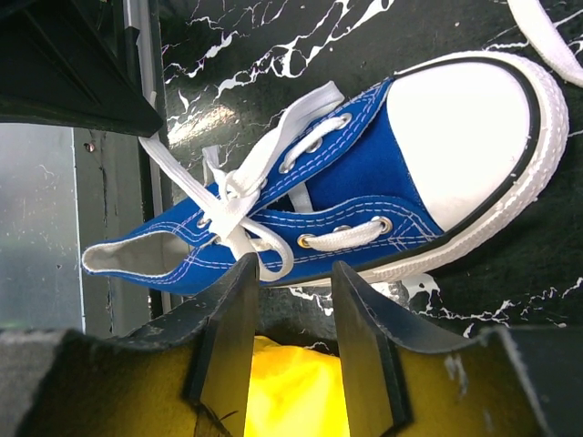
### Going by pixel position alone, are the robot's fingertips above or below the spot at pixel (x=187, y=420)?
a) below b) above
b

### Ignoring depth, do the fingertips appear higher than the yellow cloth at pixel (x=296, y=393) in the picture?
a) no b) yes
b

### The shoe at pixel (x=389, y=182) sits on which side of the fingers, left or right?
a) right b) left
a

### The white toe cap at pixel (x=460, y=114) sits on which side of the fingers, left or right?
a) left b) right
b

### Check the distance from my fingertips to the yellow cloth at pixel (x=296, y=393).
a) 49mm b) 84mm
b

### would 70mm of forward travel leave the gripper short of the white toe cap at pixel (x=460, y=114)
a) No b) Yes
a

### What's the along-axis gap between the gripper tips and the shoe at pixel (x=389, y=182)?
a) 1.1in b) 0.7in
a

